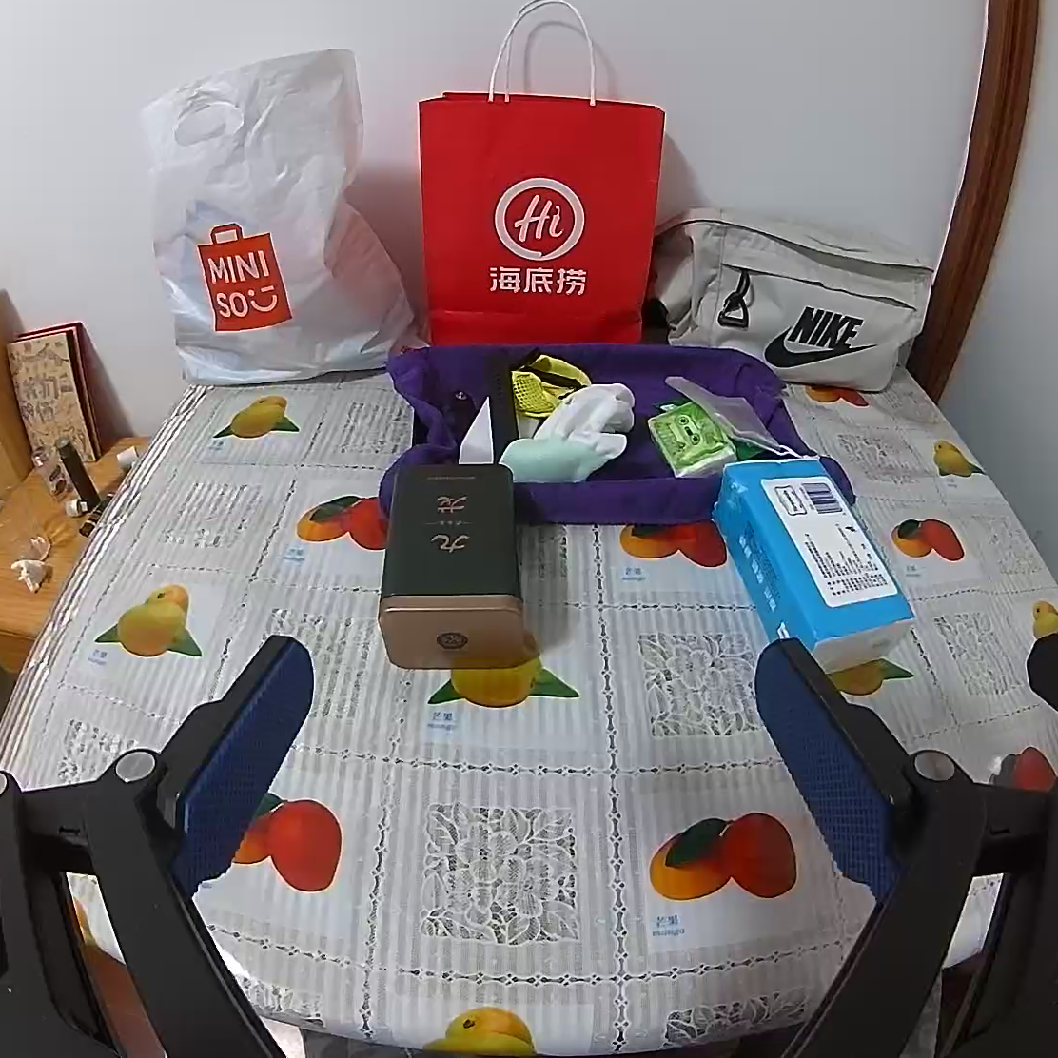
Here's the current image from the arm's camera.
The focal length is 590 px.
[request] Give an estimate of the overall length of the dark green box seen at x=452, y=559.
[reply] 132 millimetres
[request] Find a green packet. Give the pixel, then the depth in mm.
[reply] x=690, y=440, 471 millimetres
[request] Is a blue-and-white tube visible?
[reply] no
[request] Distance of the grey Nike pouch seen at x=797, y=298 from the lens?
[reply] 555 millimetres
[request] At which pixel can you see the white Miniso bag, and how far away, in mm?
[reply] x=260, y=231, 427 millimetres
